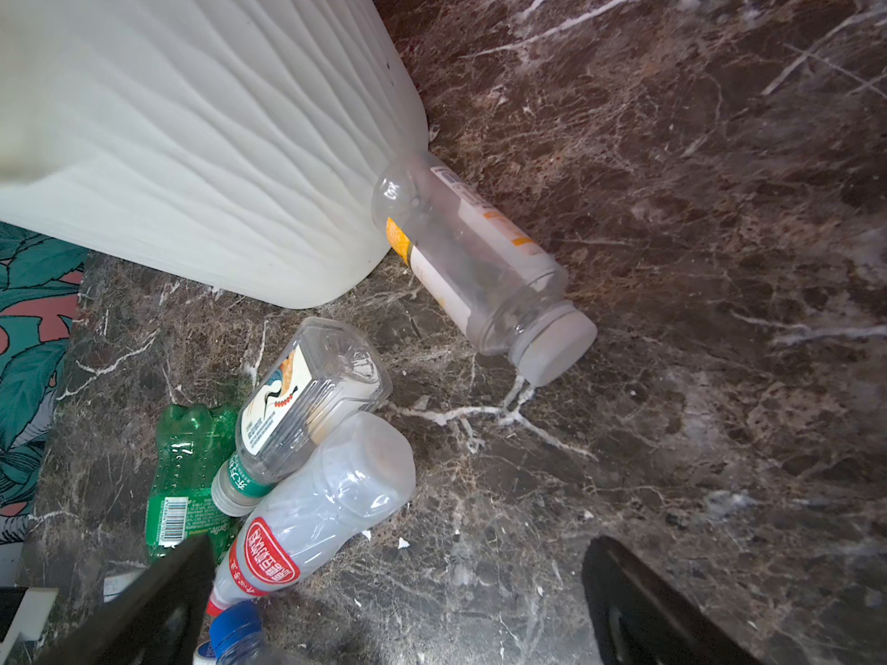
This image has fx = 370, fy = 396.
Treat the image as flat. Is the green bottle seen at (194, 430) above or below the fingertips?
Above.
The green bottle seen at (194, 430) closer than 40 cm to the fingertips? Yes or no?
Yes.
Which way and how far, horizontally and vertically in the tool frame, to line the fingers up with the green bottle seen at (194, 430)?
15.7 cm to the left / 10.4 cm down.
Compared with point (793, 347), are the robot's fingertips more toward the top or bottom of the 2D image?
Bottom.
